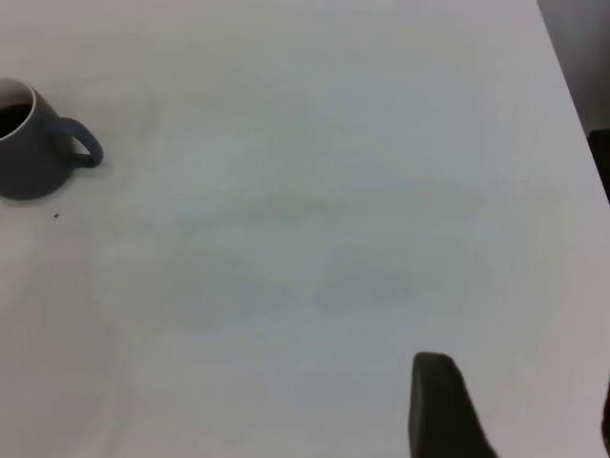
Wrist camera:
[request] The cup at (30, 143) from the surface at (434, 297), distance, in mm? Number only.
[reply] 368
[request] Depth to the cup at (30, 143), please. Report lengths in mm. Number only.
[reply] 493
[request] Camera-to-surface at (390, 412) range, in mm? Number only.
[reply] 454
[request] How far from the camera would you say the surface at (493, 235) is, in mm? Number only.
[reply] 533
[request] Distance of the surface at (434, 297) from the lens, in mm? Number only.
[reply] 502
